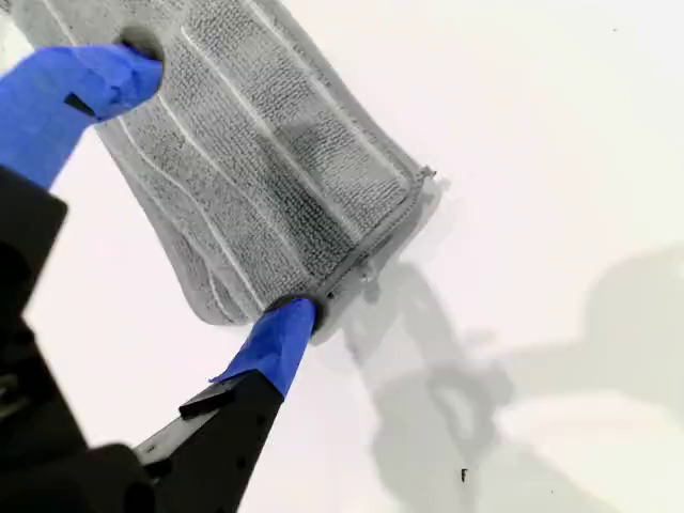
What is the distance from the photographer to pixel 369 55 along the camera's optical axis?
0.173 m

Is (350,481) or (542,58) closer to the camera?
(542,58)

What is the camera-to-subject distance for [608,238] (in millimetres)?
145

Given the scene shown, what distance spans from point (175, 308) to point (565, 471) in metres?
0.175

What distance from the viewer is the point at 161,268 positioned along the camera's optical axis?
0.760 feet

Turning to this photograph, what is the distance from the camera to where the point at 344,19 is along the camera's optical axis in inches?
6.87

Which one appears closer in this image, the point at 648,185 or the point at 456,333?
the point at 648,185

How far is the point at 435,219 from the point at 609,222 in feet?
0.174

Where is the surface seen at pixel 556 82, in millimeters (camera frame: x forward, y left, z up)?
(148, -64, 53)

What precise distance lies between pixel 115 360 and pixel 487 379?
19.3 cm

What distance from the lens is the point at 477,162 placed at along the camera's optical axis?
0.528 feet

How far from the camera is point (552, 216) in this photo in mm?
152

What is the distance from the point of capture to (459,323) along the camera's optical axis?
169 mm

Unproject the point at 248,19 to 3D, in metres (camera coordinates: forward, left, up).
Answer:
(0.180, 0.036, 0.087)

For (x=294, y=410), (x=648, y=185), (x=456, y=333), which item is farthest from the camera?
(x=294, y=410)

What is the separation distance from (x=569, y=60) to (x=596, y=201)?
4.3 centimetres

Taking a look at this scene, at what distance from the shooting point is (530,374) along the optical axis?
0.527 feet
